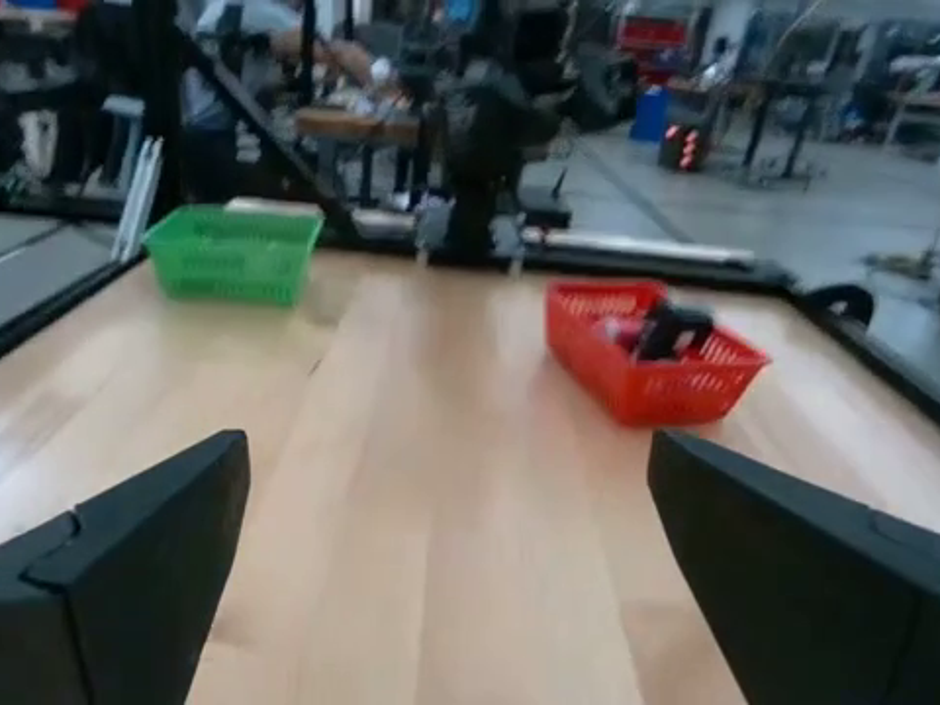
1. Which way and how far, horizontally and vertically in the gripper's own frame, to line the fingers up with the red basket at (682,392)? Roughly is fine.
right 19 cm, down 13 cm
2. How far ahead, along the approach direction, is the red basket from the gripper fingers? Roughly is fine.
31 cm
